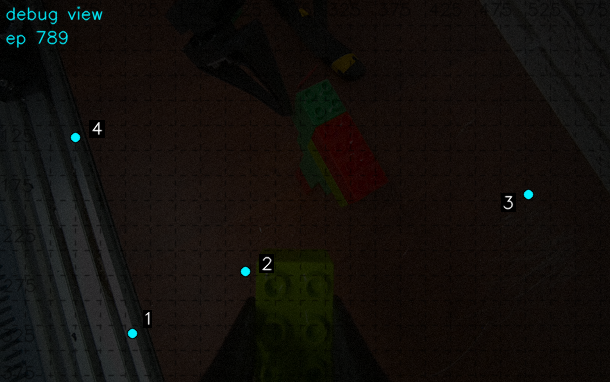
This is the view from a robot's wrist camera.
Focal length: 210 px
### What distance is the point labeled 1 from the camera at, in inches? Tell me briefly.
9.4 inches.

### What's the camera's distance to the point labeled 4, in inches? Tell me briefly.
I'd estimate 10.6 inches.

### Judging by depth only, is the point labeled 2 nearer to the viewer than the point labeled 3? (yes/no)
Yes

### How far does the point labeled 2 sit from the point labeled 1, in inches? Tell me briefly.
Just about 5.3 inches.

